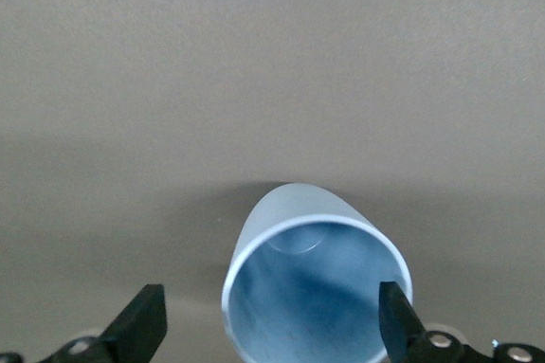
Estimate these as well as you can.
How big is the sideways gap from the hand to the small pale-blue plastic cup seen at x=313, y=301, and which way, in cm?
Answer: Right 1.9 centimetres.
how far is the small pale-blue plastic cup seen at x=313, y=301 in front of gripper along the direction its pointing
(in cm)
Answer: 4.0 centimetres.
